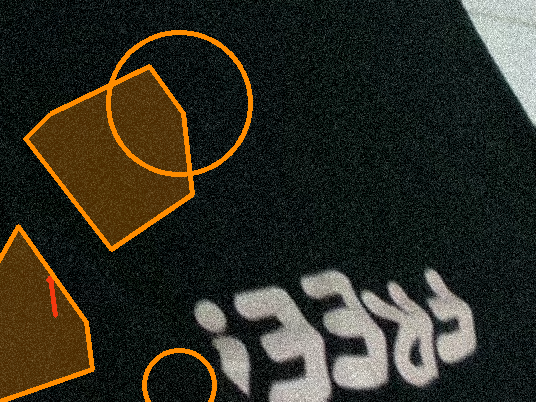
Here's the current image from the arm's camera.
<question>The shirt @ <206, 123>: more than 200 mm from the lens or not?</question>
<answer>yes</answer>
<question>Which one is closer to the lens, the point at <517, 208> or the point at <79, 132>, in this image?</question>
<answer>the point at <79, 132></answer>
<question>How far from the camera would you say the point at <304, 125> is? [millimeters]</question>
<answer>421 mm</answer>
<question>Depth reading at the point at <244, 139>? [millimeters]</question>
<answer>385 mm</answer>
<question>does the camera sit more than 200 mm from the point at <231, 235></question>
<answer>yes</answer>
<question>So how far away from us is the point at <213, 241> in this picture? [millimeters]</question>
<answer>339 mm</answer>
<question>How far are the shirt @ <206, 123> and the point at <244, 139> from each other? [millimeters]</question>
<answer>21 mm</answer>
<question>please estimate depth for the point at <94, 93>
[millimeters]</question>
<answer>338 mm</answer>
